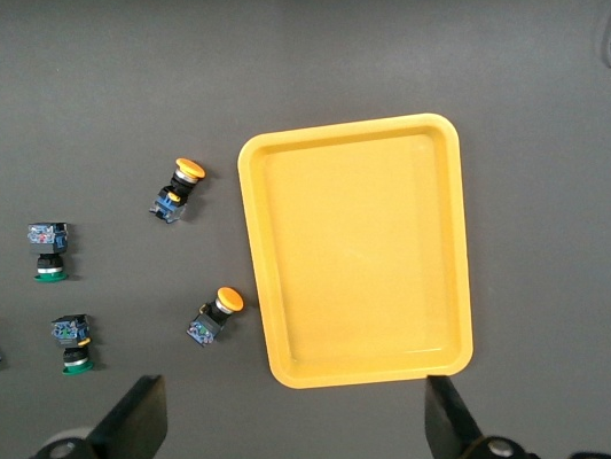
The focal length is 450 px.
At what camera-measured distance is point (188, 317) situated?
2.024 feet

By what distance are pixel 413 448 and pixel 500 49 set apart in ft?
1.769

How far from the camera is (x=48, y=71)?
0.574 metres

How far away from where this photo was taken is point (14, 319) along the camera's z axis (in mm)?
642

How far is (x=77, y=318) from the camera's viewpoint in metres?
0.617

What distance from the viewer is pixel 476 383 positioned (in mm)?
595

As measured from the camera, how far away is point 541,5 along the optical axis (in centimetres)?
50.7

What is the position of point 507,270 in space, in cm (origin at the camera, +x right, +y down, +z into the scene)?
(26.1, 5.3, 56.4)

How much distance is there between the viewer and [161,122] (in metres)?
0.572

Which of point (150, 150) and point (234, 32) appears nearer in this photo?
point (234, 32)

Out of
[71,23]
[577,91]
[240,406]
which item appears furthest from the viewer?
[240,406]

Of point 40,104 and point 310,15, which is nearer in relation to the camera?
point 310,15

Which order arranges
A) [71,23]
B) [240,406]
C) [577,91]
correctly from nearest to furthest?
[577,91] < [71,23] < [240,406]

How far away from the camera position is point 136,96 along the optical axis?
56.9 centimetres

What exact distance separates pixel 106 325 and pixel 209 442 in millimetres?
227

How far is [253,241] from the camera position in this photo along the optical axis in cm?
55.8

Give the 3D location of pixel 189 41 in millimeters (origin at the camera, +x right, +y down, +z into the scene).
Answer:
(-143, -231, 551)

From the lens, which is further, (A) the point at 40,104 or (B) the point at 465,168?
(A) the point at 40,104

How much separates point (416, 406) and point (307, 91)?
448 mm

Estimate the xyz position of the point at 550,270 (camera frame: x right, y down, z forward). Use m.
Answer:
(0.316, 0.052, 0.559)

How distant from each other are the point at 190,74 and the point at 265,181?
162 millimetres

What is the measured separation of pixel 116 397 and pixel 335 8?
610 millimetres

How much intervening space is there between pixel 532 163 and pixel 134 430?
54.5 cm
